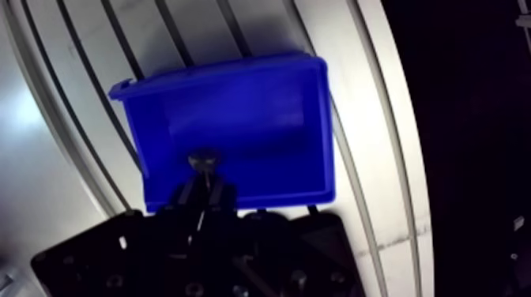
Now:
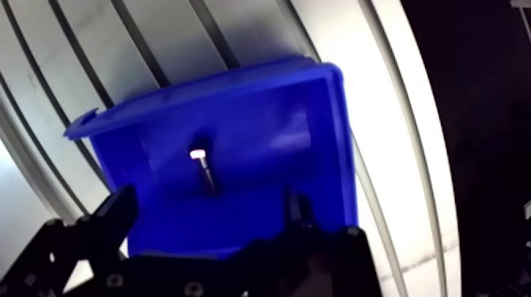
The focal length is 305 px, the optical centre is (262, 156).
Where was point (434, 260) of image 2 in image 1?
[407, 242]
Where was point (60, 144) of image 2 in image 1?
[90, 109]
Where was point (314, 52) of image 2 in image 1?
[311, 50]
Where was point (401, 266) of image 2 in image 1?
[378, 243]
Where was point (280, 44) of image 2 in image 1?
[285, 41]
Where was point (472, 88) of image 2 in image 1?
[470, 100]
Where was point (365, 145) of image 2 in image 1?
[348, 129]
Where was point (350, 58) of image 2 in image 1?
[341, 56]
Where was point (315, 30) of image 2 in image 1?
[314, 33]
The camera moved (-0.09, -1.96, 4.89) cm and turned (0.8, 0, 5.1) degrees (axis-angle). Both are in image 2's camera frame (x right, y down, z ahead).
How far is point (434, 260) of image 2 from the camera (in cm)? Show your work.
In image 1: (407, 242)
Lens distortion: too large to triangulate
Depth ≈ 26.9 cm
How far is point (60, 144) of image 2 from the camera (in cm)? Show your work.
In image 1: (90, 109)
Lens distortion: too large to triangulate
Depth ≈ 22.9 cm
